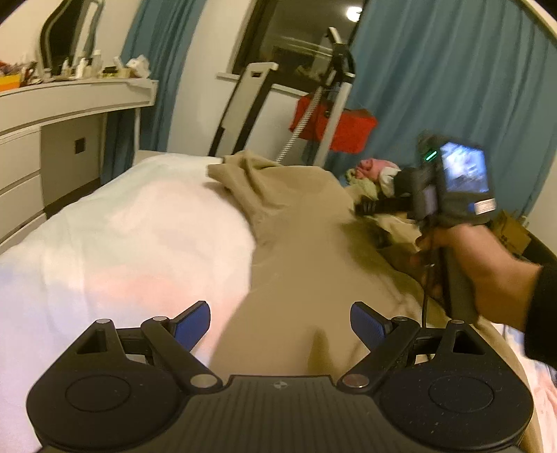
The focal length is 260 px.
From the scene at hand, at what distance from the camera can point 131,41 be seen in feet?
3.591

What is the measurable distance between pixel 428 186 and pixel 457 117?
1416 mm

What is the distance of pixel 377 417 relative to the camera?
0.045m

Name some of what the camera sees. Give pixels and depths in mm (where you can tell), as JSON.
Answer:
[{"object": "tan T-shirt", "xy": [296, 244], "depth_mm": 313}, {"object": "red bag", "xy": [351, 132], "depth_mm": 997}, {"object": "white bed", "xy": [122, 244], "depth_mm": 227}, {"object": "white dresser", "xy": [52, 115]}]

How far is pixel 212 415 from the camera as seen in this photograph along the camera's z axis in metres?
0.047

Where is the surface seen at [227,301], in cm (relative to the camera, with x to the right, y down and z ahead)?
(-4.7, 5.2, 21.6)

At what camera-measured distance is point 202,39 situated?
47.13 inches

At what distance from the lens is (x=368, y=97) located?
117.2cm

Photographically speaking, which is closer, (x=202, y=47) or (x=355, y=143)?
(x=355, y=143)

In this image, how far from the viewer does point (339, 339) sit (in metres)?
0.212

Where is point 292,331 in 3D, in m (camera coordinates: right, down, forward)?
(0.009, 0.076, 0.207)

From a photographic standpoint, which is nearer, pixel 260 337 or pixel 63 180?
pixel 260 337

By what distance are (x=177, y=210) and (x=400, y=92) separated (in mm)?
1353

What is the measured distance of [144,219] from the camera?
10.56 inches

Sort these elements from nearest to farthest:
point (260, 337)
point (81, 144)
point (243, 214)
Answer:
point (260, 337) < point (243, 214) < point (81, 144)

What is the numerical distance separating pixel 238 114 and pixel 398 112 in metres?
0.855

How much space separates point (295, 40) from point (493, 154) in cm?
143.6

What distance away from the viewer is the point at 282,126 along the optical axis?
4.650 ft
